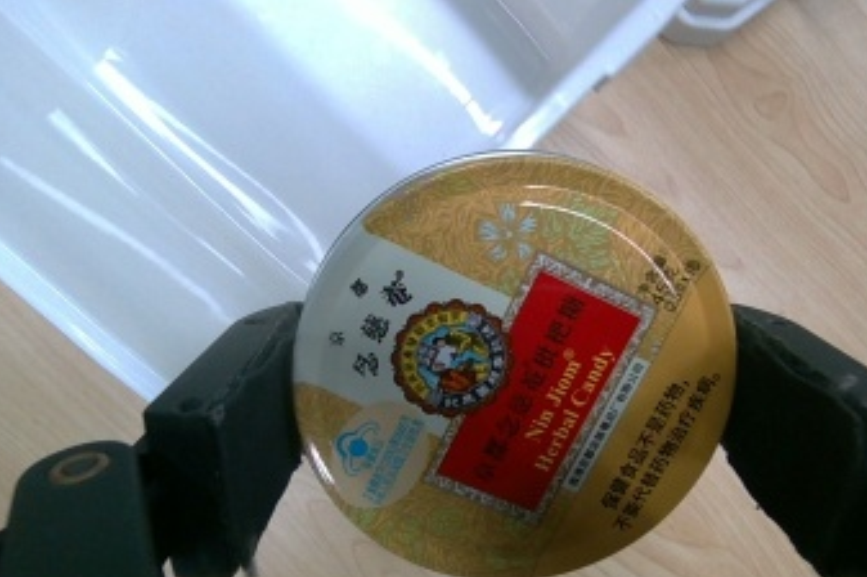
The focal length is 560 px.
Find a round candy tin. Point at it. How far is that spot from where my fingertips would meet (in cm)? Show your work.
Where the fingertips would meet: at (505, 349), depth ≈ 11.2 cm
Round candy tin: at (513, 369), depth ≈ 7.4 cm
Forward = object depth - fingertip depth = 7.4 - 11.2 = -3.8 cm
Right of the fingertips ≈ -0.2 cm
Down from the fingertips ≈ 0.0 cm
Straight-line distance = √(forward² + right² + down²) = √((-3.8)² + (-0.2)² + 0.0²) = 3.8 cm
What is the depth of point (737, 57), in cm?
24.3
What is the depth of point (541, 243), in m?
0.07
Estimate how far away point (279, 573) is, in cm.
26.6
